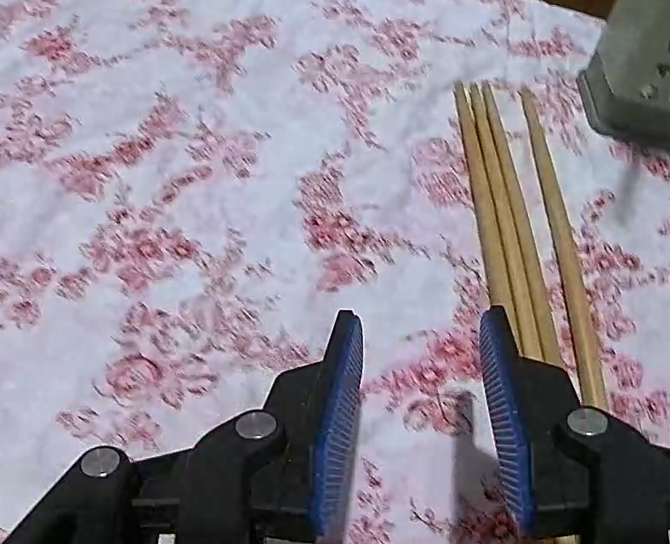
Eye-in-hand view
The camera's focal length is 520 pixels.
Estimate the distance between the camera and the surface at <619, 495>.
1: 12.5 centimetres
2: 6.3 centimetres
2
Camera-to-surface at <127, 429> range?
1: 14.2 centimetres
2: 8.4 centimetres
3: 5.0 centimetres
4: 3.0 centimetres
1
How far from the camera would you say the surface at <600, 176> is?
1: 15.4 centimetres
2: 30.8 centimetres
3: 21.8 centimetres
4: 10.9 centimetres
3
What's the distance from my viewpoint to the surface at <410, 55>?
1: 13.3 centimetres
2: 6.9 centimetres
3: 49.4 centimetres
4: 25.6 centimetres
4
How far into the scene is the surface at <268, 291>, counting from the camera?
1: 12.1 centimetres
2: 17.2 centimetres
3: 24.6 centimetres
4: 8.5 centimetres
2
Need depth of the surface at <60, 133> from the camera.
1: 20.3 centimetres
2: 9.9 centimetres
1
